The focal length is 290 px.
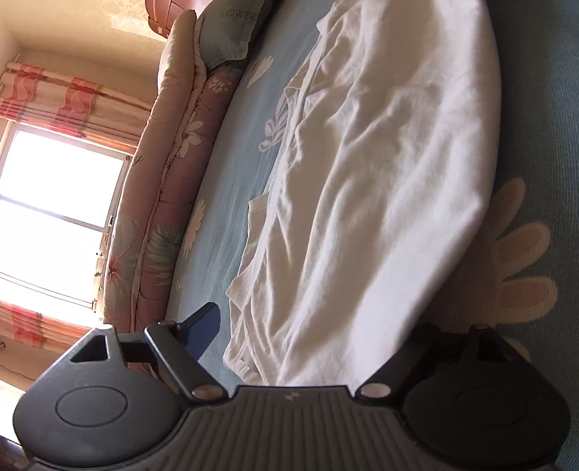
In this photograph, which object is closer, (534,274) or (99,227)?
(534,274)

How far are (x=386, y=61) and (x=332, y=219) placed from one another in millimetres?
126

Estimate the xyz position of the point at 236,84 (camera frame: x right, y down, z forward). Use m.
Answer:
(-0.163, -0.460, 0.773)

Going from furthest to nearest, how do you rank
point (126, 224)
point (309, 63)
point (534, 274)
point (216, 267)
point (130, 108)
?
point (130, 108) > point (126, 224) > point (216, 267) > point (309, 63) > point (534, 274)

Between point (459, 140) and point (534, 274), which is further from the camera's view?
point (459, 140)

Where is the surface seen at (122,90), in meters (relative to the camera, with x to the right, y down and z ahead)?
(-1.436, -1.253, 1.918)

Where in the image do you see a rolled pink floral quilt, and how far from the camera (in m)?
(168, 196), 0.764 m

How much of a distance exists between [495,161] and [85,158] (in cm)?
271.4

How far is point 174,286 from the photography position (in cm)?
71.8

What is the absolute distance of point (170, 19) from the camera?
3.647 feet

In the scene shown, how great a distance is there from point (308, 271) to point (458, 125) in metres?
0.13

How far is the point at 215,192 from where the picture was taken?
56.7 cm

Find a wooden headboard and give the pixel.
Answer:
[172,5]

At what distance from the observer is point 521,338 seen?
75mm

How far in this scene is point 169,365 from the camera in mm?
71

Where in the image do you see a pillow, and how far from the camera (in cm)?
[233, 23], 64.3 cm

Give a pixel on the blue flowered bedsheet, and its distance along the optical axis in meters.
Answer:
[233,181], 0.464 meters

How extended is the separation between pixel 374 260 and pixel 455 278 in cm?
5.0

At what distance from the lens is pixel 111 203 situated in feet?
6.84

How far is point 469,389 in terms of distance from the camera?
0.05 metres

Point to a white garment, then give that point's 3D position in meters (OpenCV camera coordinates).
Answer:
[371, 166], at (0.051, -0.043, 0.170)

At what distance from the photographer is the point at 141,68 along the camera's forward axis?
74.23 inches
